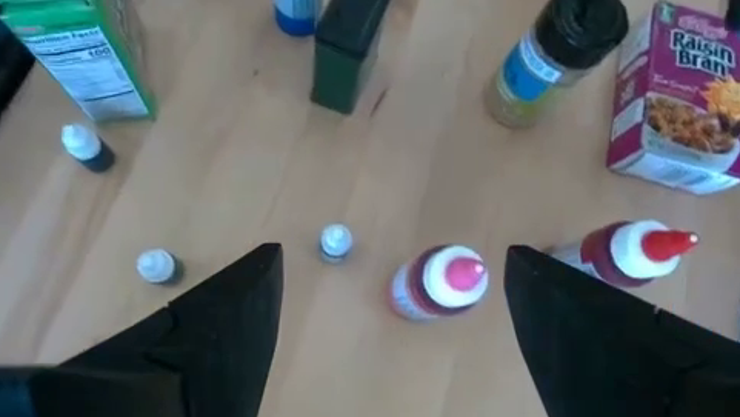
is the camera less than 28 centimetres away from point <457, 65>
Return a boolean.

False

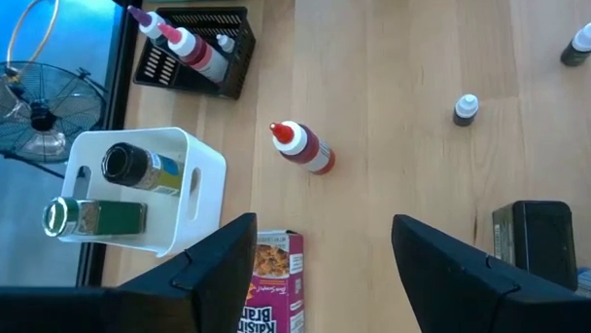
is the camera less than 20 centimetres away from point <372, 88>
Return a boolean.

False

